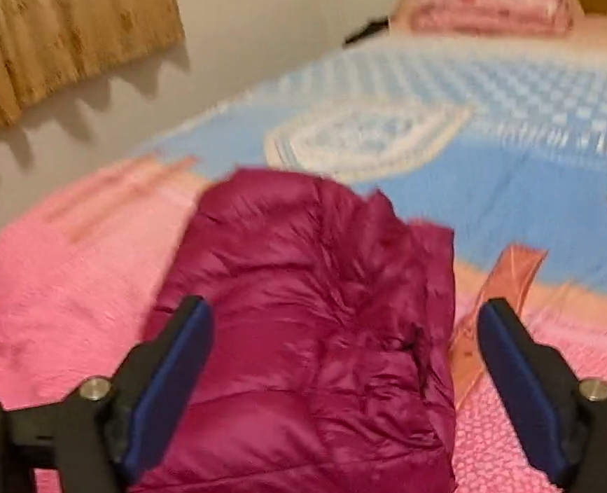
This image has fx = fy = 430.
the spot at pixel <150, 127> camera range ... 63.6 inches
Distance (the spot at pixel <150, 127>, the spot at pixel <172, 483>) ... 64.0 inches
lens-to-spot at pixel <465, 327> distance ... 13.4 inches
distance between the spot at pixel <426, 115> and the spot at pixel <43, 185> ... 52.9 inches
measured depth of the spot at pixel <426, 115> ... 27.7 inches
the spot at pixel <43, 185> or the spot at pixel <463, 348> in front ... the spot at pixel <463, 348>
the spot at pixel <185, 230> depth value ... 15.2 inches
